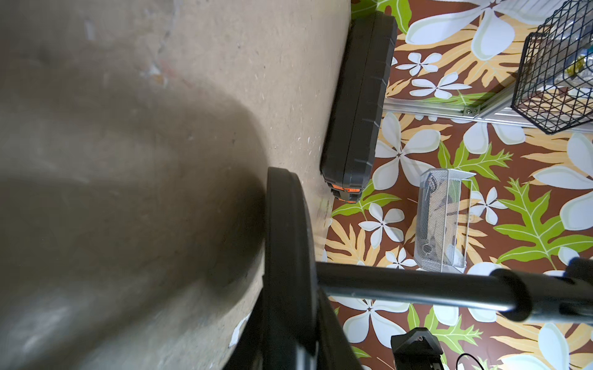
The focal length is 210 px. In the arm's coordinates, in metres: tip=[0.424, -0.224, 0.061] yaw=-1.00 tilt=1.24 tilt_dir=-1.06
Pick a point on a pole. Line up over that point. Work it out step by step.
Pole: at (417, 285)
Going straight down, the gripper lands at: (211, 270)
Offset right in the picture ≈ 0.032 m
Offset up in the picture ≈ -0.006 m
Picture right, in the arm's axes = (cos(yaw), sin(yaw)) = (cos(-1.00), sin(-1.00)) = (0.540, -0.841)
Picture up, in the arm's axes = (-sin(yaw), cos(yaw)) = (0.841, 0.540)
Move = offset right × picture right + offset up × picture up = 0.032 × (0.540, -0.841) + (-0.006) × (0.841, 0.540) = (0.012, -0.030) m
Target = tip + move = (0.424, -0.224) + (0.012, -0.030) = (0.436, -0.254) m
Length of the move = √(0.012² + (-0.030)²) = 0.032 m
Lined up to begin with (within 0.02 m)? 0.032 ≥ 0.02, so no
